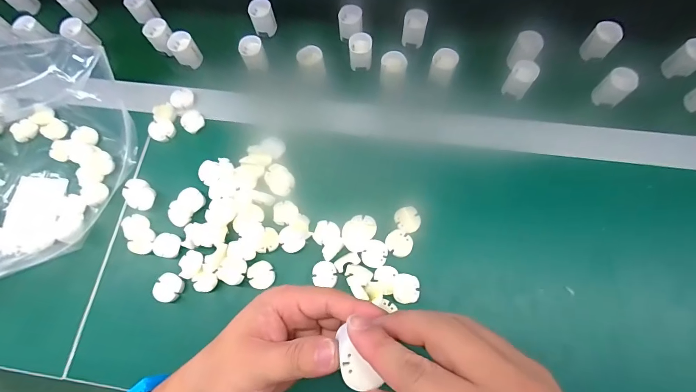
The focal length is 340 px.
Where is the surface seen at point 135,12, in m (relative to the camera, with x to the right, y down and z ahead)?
(-0.288, -0.249, 0.458)

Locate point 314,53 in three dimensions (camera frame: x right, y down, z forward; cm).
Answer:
(-4.1, -17.2, 40.8)

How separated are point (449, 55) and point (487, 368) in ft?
1.143

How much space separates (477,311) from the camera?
1.090 feet

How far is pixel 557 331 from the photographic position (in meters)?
0.320

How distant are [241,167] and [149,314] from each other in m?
0.182

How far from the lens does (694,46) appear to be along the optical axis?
0.381 m

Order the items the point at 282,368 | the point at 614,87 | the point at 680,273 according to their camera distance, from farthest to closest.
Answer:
the point at 614,87 > the point at 680,273 > the point at 282,368

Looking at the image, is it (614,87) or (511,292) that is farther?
(614,87)

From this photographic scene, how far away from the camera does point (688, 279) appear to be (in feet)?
1.068

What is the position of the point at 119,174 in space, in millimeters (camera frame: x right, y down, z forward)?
(-266, -25, 392)

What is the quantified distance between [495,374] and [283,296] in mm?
135

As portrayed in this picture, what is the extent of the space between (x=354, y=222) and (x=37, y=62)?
0.410 m

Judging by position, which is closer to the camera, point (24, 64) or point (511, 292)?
point (511, 292)

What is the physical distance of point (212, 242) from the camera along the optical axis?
1.118 feet

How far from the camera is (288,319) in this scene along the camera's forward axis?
229mm

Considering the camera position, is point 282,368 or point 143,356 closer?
point 282,368

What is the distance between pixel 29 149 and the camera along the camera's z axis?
414 mm

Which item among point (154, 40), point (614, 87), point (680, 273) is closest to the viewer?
point (680, 273)

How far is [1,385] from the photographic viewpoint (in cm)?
96.1

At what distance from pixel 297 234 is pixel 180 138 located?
0.190 m

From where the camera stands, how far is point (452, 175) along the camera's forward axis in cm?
44.9

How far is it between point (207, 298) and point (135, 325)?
84 millimetres
